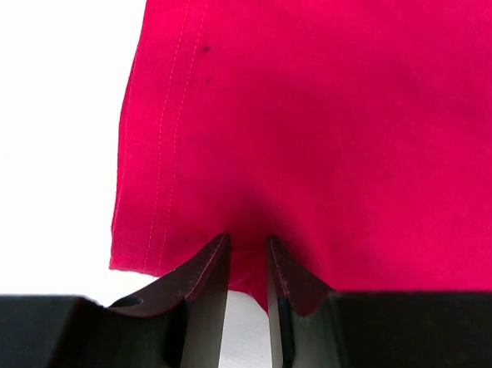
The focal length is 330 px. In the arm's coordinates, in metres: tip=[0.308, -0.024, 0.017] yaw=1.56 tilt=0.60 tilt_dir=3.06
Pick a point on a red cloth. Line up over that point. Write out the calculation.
Red cloth: at (352, 129)
Going straight down, the gripper lands at: (247, 237)
Offset right in the image ≈ 0.044 m
Offset up in the image ≈ 0.050 m
Image right, in the arm's axes = (cos(yaw), sin(yaw)) = (cos(1.56), sin(1.56)) = (0.011, 1.000)
Image up, in the arm's axes = (-sin(yaw), cos(yaw)) = (-1.000, 0.011)
Move = offset right × image right + offset up × image up = 0.044 × (0.011, 1.000) + 0.050 × (-1.000, 0.011) = (-0.050, 0.045) m
Goal = tip + move = (0.308, -0.024) + (-0.050, 0.045) = (0.258, 0.021) m
Length of the move = √((-0.050)² + 0.045²) = 0.067 m
Already lined up (within 0.02 m)? 0.067 ≥ 0.02, so no
